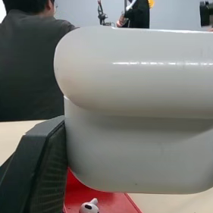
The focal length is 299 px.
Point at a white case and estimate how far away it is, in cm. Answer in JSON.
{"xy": [162, 114], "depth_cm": 7.8}
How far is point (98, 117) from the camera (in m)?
0.084
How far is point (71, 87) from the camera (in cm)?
7.6
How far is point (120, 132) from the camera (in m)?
0.085
